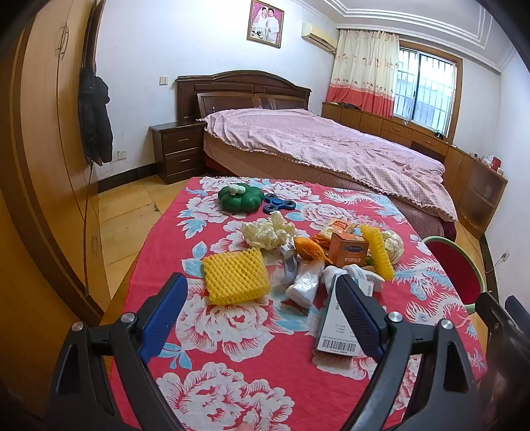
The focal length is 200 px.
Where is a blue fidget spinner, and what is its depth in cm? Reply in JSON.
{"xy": [275, 204], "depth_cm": 42.3}
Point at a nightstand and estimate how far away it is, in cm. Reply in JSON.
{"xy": [179, 153], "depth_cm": 160.0}
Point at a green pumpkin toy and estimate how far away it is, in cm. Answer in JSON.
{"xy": [236, 198], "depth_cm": 39.2}
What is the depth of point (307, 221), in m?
0.391
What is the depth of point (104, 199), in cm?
142.1
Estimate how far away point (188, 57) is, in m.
1.433
